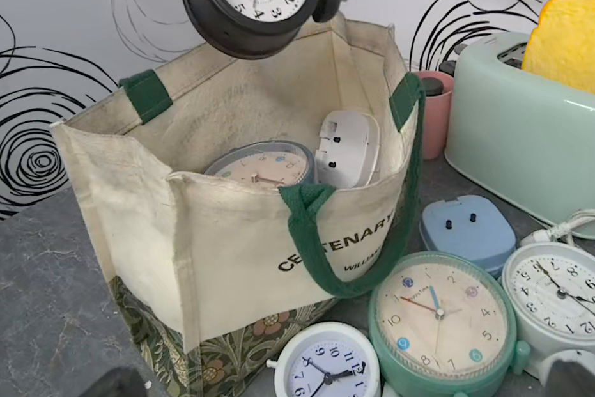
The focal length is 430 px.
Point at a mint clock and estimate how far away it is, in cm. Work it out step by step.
Location: (444, 335)
Endpoints: (386, 380), (498, 283)
Size in pixels = √((498 - 386)² + (380 - 283)²) = 148 px
Actual size ≈ 12.8 cm
Distance = focal length × actual size / size in pixels = 430 × 12.8 / 148 = 37.2 cm
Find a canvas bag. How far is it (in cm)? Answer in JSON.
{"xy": [227, 263], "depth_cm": 30.3}
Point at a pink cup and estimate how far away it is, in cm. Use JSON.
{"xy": [436, 103], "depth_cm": 56.5}
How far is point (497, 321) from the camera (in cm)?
36.9
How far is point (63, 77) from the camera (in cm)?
65.6
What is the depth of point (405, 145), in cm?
33.3
